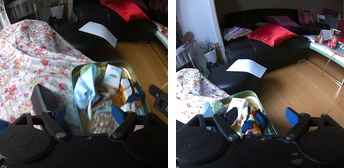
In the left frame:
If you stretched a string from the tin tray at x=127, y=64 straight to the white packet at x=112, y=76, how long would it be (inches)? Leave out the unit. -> 3.0
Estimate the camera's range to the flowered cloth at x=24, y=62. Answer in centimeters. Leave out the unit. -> 29.0
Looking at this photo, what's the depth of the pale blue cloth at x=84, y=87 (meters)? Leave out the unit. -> 0.189
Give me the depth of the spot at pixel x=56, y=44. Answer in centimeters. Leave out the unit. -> 38.5
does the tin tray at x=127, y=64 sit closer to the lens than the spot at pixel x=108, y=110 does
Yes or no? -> No
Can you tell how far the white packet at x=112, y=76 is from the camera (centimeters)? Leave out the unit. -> 27.3
